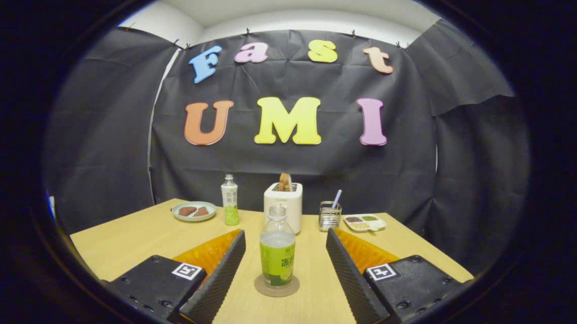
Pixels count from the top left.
distance camera the round brown coaster seen at (277, 287)
[a] 23.4 centimetres
[b] 12.6 centimetres
[c] 80.9 centimetres
[d] 43.5 centimetres
a
For the pale green plate seen at (193, 211) and the white toaster seen at (294, 201), which is farther from the camera?
[a] the white toaster
[b] the pale green plate
b
Camera distance of point (318, 147)?
[a] 75.8 centimetres
[b] 139.4 centimetres
[c] 41.2 centimetres
[d] 22.4 centimetres
a
